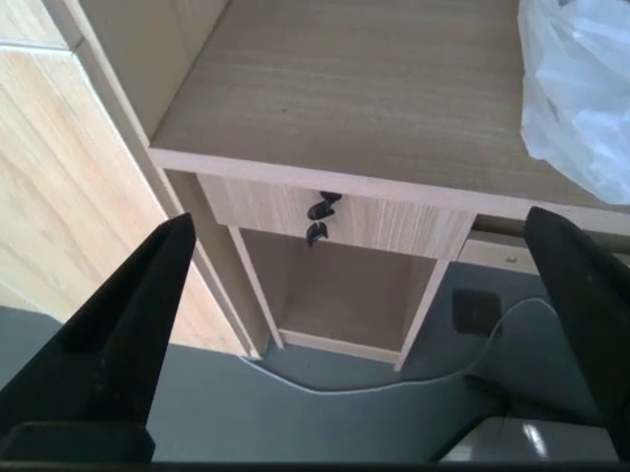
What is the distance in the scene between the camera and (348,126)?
40.7cm

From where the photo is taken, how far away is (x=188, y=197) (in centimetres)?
48.9

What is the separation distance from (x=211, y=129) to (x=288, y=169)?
88mm

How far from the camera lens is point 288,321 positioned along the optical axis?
0.911m

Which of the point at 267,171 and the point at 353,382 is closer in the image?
the point at 267,171

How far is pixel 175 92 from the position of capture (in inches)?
17.13

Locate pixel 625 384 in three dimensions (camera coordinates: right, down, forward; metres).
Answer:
(0.063, 0.030, 0.086)

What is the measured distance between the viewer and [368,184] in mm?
379

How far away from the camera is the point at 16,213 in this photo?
537mm

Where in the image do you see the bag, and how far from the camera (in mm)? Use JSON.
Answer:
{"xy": [620, 106], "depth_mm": 305}

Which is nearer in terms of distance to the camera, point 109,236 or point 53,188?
point 53,188

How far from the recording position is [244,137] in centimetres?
40.3

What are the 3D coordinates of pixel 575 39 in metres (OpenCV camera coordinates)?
(0.206, -0.155, 0.339)

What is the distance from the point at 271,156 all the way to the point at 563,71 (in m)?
0.250

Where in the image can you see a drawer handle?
(323,219)

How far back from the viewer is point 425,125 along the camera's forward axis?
0.407 m

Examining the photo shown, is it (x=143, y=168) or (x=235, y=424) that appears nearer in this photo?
(x=143, y=168)

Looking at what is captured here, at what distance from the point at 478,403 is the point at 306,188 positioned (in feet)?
2.449

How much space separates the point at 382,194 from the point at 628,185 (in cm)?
18.6
